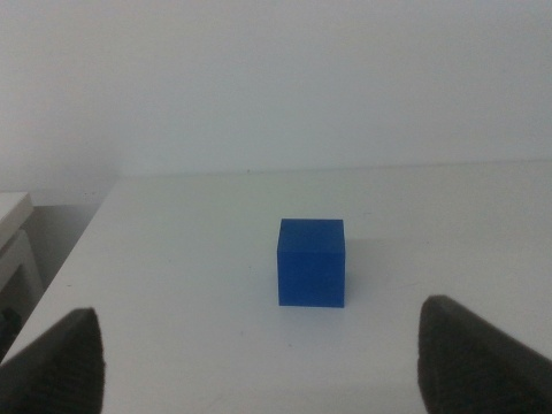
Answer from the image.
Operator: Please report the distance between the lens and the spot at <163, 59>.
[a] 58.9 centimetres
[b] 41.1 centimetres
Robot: [a] 58.9 centimetres
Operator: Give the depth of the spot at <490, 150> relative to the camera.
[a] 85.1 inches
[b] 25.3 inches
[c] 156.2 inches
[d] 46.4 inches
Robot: [b] 25.3 inches
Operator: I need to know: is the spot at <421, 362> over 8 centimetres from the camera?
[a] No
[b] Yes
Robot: [b] Yes
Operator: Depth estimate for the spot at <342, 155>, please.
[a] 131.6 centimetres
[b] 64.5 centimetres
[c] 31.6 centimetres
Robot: [b] 64.5 centimetres
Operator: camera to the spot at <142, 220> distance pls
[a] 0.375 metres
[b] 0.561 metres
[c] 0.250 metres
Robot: [b] 0.561 metres
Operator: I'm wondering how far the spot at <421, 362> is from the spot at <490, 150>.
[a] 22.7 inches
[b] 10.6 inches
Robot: [a] 22.7 inches
